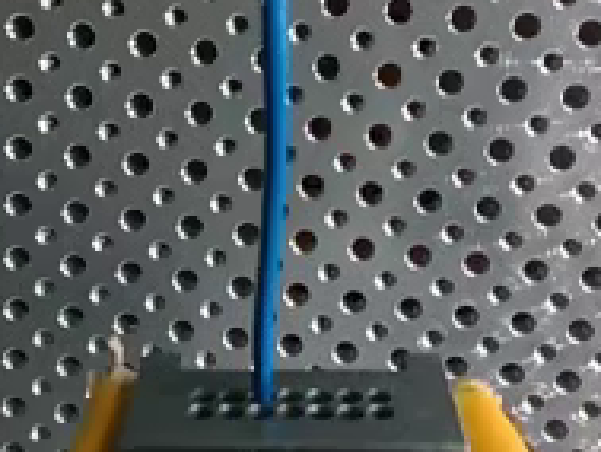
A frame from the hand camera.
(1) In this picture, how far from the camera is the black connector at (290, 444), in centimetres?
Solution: Depth: 10.8 centimetres.
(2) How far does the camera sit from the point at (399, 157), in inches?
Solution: Roughly 12.7 inches from the viewpoint.
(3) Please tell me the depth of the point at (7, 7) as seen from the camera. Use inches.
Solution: That's 12.2 inches.
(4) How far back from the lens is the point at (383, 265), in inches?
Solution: That's 13.1 inches.
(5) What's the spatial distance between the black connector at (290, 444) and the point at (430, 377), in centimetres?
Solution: Roughly 2.2 centimetres.
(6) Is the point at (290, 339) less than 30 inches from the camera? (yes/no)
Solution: yes
